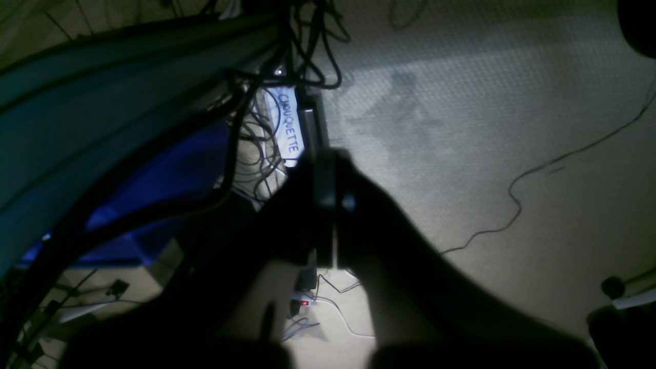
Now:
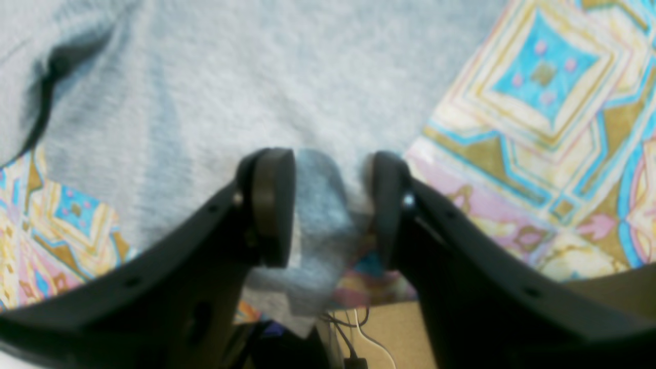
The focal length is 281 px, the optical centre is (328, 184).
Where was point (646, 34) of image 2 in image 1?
out of view
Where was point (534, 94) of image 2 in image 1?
out of view
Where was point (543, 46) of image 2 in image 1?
out of view
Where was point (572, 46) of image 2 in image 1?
out of view
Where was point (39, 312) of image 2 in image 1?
on the gripper
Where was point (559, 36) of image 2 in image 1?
out of view
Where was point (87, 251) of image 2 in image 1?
out of view
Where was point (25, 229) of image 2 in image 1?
out of view
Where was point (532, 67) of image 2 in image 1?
out of view
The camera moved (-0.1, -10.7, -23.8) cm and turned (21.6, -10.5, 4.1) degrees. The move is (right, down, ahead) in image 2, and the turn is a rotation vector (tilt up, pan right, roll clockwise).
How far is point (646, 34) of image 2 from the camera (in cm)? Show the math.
In image 1: out of view, so can't triangulate
Estimated depth ≈ 10.1 cm
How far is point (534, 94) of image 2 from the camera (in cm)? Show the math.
In image 1: out of view, so can't triangulate
Estimated depth ≈ 11.2 cm
